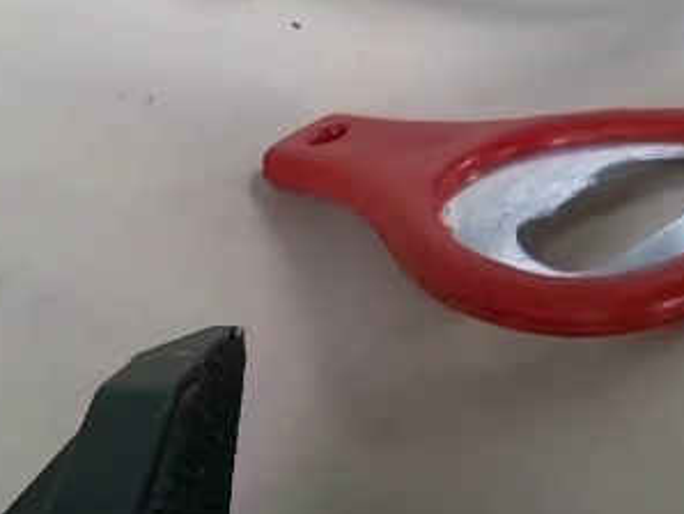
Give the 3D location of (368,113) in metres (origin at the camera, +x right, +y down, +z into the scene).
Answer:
(0.005, -0.025, 0.157)

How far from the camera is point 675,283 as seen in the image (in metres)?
0.084

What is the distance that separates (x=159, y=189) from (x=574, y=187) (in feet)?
0.207

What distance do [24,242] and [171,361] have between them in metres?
0.055

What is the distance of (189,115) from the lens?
153mm

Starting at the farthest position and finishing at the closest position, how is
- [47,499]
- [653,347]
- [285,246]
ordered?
1. [285,246]
2. [653,347]
3. [47,499]

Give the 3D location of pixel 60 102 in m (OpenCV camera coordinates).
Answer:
(-0.046, -0.026, 0.152)

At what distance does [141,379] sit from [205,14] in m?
0.116

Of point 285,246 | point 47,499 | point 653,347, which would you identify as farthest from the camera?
point 285,246

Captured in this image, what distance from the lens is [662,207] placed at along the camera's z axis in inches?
4.19

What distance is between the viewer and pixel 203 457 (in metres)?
0.079

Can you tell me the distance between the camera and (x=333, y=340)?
12.1 centimetres

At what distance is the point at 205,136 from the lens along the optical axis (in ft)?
0.491

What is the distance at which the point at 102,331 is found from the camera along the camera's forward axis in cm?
12.0

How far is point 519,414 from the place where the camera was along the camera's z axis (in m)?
0.100

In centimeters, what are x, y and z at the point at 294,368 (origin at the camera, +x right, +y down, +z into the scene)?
(-0.6, 1.5, 11.9)

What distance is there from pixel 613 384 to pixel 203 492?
4.4 cm

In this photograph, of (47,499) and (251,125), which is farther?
(251,125)

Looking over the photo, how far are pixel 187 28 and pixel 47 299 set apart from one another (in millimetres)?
72

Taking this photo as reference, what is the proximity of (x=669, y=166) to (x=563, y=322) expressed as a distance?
1.40 inches

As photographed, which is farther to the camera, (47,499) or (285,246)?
(285,246)

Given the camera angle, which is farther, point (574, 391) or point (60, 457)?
point (574, 391)

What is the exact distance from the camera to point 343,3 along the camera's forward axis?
18.8 cm
